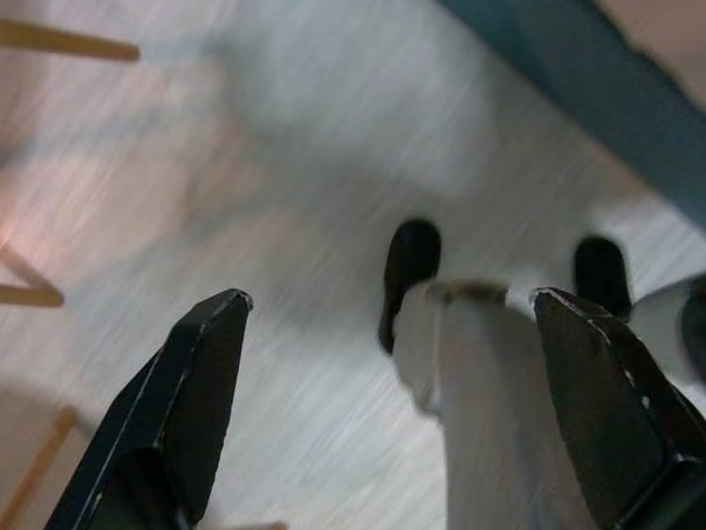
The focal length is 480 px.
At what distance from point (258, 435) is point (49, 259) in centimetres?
35.0

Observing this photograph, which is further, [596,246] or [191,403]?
[596,246]

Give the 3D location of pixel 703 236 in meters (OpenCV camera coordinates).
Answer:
(0.457, -0.038, 0.612)

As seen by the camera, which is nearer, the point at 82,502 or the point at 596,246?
the point at 82,502

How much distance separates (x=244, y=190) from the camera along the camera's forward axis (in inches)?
23.49

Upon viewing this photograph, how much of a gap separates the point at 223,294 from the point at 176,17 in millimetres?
589

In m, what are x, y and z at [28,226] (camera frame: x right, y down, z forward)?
(-0.410, -0.048, 0.604)

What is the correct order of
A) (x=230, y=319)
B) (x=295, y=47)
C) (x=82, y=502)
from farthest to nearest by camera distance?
(x=295, y=47) → (x=230, y=319) → (x=82, y=502)

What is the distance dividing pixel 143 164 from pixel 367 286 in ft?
1.044

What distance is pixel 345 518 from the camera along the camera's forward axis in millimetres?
655

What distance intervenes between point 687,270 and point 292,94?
21.98 inches

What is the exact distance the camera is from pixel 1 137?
0.585 m

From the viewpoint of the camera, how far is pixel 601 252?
58.7 centimetres

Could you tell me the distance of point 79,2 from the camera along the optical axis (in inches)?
22.30

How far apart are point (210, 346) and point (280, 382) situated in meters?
0.560

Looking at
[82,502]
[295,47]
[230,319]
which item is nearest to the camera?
[82,502]

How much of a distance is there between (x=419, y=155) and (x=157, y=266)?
1.182 feet

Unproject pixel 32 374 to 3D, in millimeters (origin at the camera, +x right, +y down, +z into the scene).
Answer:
(-420, 143, 628)

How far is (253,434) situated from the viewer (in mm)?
632

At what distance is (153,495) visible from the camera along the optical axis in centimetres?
7.2

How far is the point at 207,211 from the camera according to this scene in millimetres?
600

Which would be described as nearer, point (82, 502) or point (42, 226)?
point (82, 502)

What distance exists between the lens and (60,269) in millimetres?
610
